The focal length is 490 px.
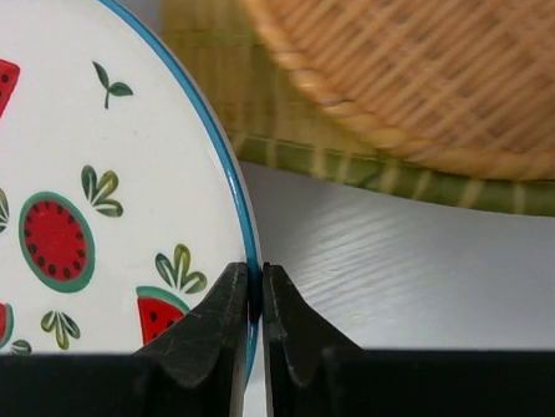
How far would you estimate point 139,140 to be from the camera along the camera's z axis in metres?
0.153

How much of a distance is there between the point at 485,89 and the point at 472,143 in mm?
17

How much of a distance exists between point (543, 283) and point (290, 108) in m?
0.119

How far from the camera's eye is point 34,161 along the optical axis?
0.174 metres

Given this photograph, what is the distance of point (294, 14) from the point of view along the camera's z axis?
0.505ft

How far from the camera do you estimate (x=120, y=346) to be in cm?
18.4

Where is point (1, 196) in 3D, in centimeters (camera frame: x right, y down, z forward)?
(-10.8, -0.5, 18.6)

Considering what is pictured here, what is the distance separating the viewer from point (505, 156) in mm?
153

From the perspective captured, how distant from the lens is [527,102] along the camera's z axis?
0.149 metres

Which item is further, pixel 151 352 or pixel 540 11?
pixel 540 11

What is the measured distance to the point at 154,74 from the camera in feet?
0.471

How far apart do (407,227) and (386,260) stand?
0.017 meters

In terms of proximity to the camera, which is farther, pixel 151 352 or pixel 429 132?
pixel 429 132

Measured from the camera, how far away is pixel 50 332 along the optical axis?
0.196m

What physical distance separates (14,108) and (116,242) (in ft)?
0.198

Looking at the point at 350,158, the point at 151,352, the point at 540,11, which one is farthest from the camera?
the point at 350,158

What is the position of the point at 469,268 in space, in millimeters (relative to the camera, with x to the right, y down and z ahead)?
(76, 24, 198)

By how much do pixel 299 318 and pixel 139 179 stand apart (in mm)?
83

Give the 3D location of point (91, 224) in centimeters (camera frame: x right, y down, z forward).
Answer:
(-6.6, 0.6, 17.2)

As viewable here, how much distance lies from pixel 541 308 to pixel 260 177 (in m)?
0.123

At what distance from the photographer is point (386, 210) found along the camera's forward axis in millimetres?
200

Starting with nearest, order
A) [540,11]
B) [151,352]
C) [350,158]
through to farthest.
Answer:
[151,352] < [540,11] < [350,158]
